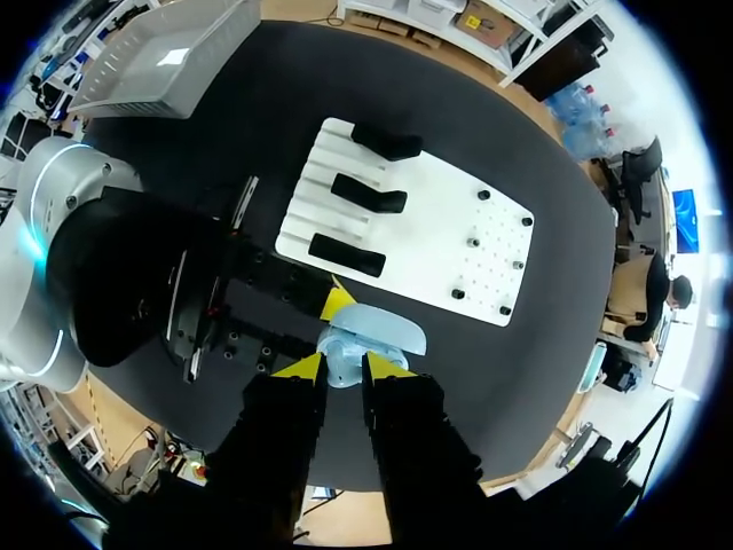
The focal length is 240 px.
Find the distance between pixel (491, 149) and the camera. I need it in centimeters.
25.5 cm
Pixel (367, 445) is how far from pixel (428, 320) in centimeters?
18.9 cm
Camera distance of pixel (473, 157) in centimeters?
25.2 cm
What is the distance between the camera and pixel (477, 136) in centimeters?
25.2 cm
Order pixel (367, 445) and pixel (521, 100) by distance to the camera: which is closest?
pixel (367, 445)
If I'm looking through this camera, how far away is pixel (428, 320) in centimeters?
25.6 cm
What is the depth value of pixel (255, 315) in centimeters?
23.6 cm
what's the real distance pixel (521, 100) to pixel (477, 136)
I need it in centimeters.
164.6 cm
